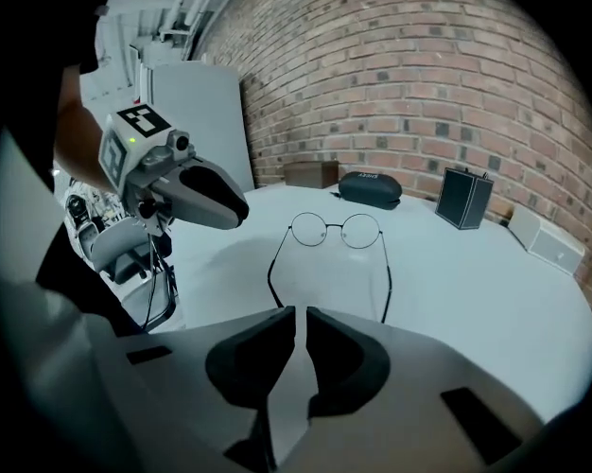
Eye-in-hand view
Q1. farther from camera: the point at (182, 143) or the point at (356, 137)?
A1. the point at (356, 137)

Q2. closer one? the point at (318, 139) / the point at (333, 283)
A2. the point at (333, 283)

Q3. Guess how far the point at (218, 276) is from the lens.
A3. 18.6 cm

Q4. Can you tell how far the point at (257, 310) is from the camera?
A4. 13.7 cm

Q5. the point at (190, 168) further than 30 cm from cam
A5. nope

